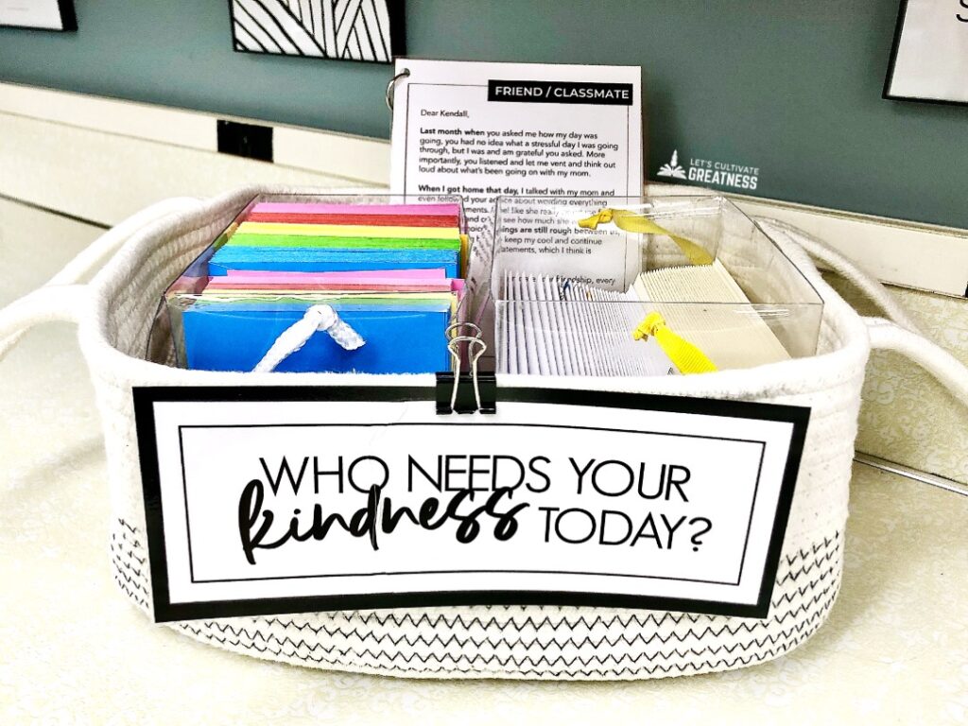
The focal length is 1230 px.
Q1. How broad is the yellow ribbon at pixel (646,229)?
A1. Approximately 8 millimeters.

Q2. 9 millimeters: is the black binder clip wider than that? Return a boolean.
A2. True

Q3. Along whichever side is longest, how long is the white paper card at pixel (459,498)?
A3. I'd say 248 millimeters.

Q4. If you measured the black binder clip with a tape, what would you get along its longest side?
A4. It comes to about 34 millimeters.

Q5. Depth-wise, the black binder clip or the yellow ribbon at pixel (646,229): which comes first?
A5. The black binder clip is closest.

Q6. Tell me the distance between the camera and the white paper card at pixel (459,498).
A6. 473 millimeters, roughly.

